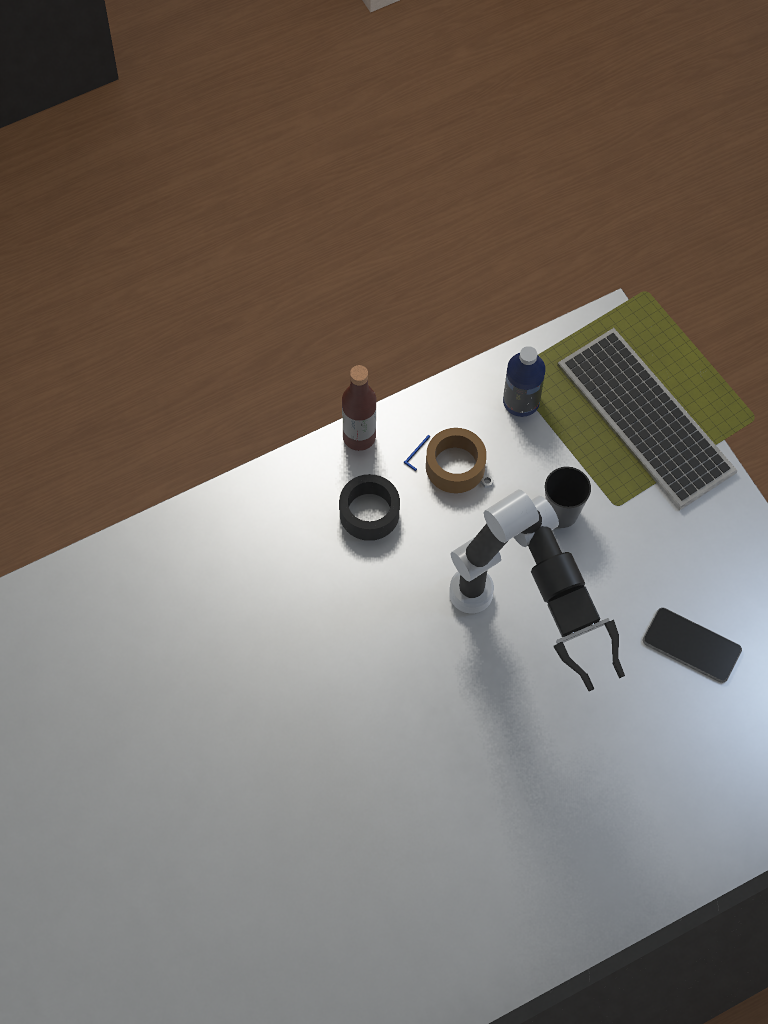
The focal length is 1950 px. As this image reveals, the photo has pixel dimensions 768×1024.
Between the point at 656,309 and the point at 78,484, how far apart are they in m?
1.473

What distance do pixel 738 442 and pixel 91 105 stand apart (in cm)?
180.7

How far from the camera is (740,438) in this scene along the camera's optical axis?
4490mm

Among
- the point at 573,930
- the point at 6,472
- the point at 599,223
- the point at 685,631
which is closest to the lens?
the point at 573,930

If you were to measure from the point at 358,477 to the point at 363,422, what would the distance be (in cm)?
9.8

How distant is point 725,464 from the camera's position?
3.472 m

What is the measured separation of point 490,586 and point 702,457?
18.27 inches

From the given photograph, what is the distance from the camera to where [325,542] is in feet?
11.216

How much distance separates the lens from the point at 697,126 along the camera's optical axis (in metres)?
4.863

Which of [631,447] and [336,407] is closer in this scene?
[631,447]

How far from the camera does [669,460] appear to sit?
347.7 centimetres

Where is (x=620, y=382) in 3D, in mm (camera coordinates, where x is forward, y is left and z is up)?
(3540, -429, 235)

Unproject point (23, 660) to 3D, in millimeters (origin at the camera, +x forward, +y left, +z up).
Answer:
(3319, 613, -253)

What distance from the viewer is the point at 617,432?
3.501 metres

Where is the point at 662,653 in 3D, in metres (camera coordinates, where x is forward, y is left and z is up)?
(3.334, -0.476, -0.242)

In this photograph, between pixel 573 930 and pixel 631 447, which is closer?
pixel 573 930

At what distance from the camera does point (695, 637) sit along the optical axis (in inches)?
131.53

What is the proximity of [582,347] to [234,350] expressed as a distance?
1.231m

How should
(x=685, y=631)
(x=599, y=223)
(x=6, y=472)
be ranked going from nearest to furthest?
(x=685, y=631) → (x=6, y=472) → (x=599, y=223)

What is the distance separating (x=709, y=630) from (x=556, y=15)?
222.4 centimetres

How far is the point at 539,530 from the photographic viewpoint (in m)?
3.038

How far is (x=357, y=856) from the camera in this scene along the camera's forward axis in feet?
10.433
